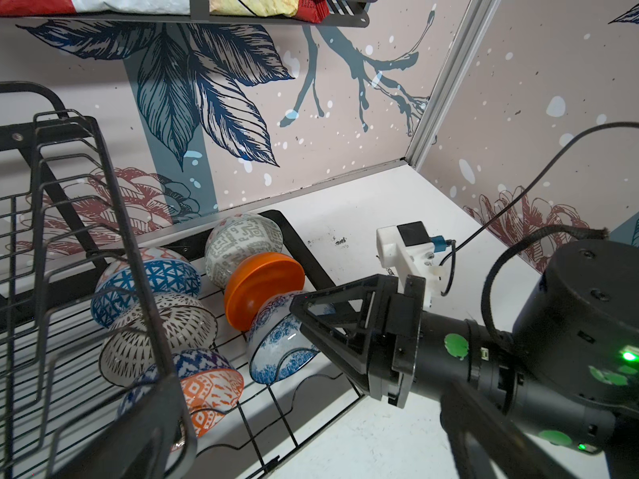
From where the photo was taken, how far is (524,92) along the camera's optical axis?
55.1 centimetres

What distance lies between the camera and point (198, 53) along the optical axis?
36.6 cm

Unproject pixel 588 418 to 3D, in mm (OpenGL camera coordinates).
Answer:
(149, -93, -158)

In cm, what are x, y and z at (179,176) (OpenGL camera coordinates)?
(-24.7, 10.4, -46.0)

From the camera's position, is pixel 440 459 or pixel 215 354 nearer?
pixel 215 354

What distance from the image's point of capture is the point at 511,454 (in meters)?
0.066

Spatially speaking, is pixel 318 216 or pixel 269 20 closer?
pixel 269 20

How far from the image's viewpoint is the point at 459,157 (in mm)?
705

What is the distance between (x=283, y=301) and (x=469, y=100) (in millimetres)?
639

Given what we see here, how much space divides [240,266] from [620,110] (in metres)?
0.643

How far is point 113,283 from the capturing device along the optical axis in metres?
0.278

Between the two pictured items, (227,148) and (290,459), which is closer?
(290,459)

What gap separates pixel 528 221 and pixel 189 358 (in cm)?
71.0

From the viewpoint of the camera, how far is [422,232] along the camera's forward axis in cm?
25.9

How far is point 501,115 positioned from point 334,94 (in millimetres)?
369

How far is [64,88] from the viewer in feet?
1.015

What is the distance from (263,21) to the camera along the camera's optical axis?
0.809 ft

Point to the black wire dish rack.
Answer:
(64, 232)
